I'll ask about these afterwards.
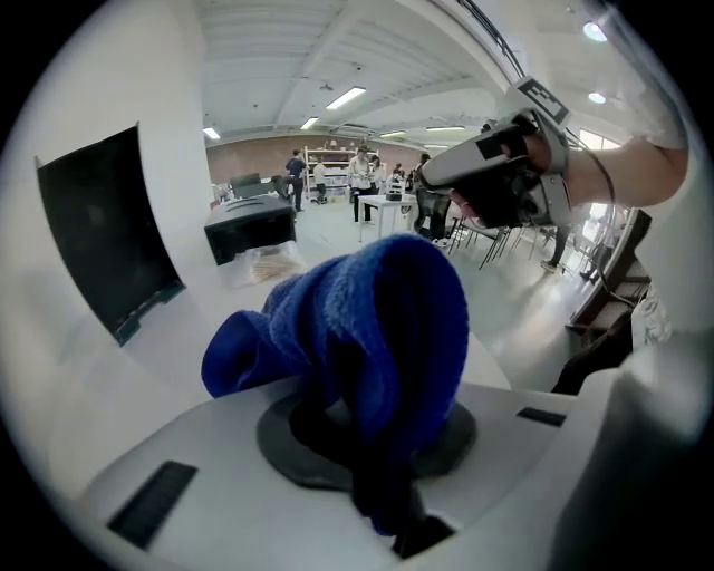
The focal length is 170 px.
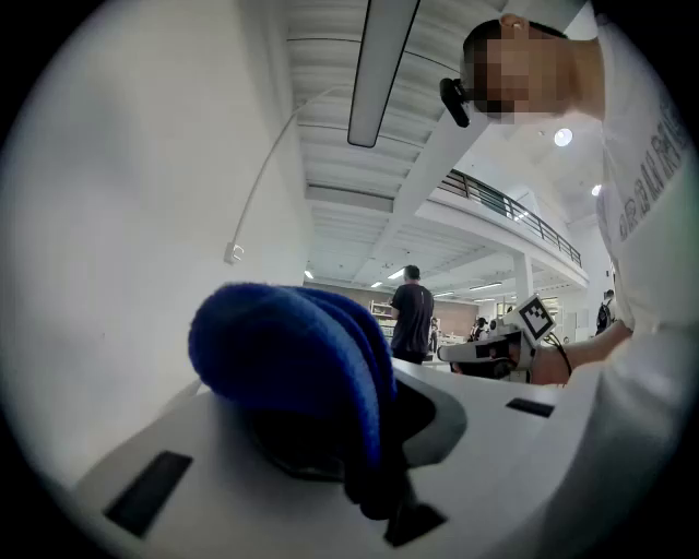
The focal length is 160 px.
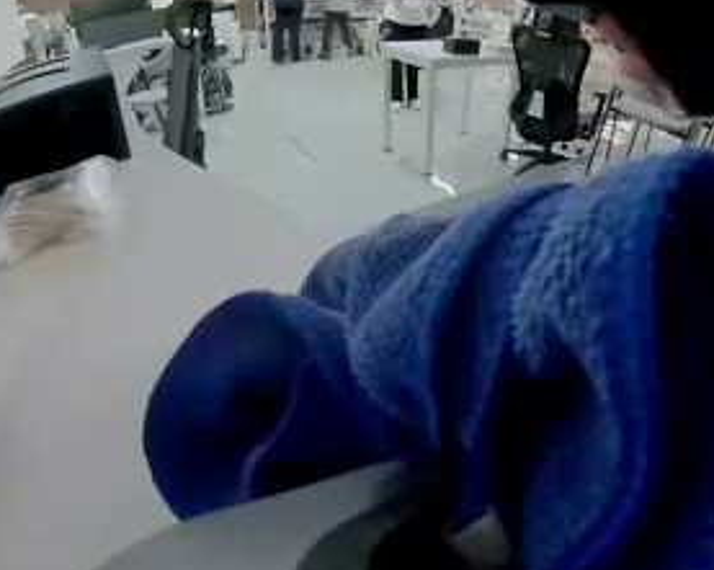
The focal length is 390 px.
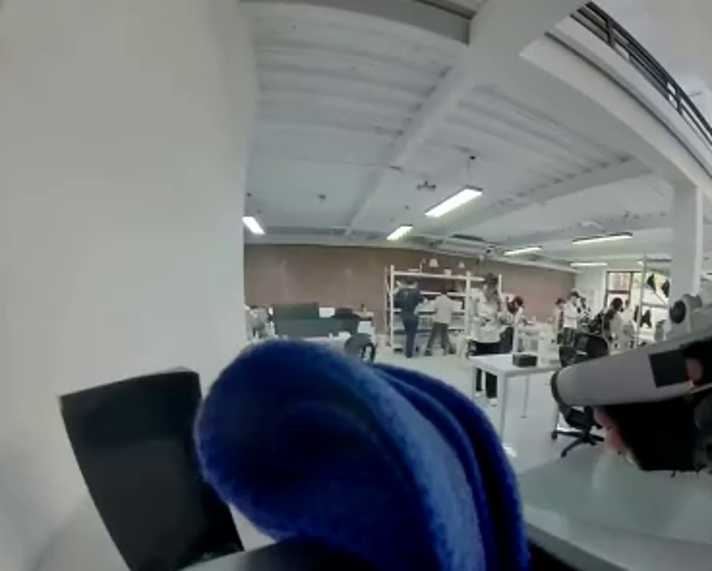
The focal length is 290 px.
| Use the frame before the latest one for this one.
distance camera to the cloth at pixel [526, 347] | 0.06 m. |
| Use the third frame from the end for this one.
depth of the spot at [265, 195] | 0.94 m. |
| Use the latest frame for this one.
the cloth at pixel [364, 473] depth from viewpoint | 0.07 m. |
